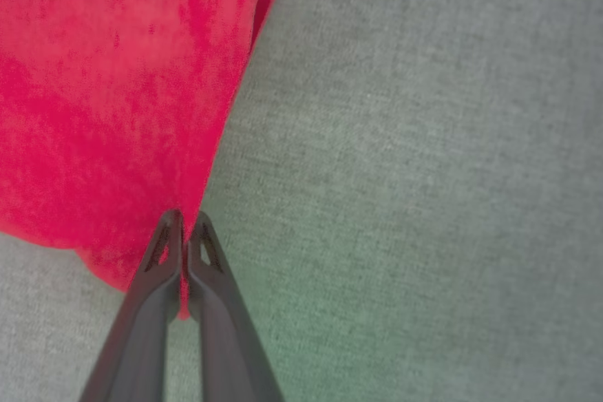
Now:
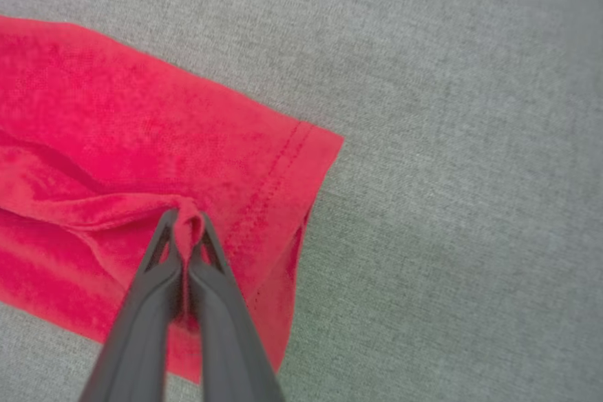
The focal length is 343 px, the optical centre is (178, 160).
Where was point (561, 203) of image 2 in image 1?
[555, 140]
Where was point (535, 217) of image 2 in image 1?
[523, 161]
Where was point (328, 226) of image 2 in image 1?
[260, 203]
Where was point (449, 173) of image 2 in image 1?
[412, 117]
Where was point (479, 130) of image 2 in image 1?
[449, 55]
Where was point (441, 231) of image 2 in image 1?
[404, 193]
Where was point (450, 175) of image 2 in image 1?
[413, 119]
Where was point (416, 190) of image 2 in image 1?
[370, 143]
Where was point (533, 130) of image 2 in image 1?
[518, 48]
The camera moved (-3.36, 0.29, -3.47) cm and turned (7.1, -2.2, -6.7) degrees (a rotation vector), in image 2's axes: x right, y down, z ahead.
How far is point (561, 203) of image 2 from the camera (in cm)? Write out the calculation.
Same point in image 1: (555, 140)
Lens distortion: too large to triangulate
Estimated depth ≈ 13.1 cm
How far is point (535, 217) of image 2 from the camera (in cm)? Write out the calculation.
Same point in image 1: (523, 161)
Lens distortion: too large to triangulate
Estimated depth ≈ 13.1 cm
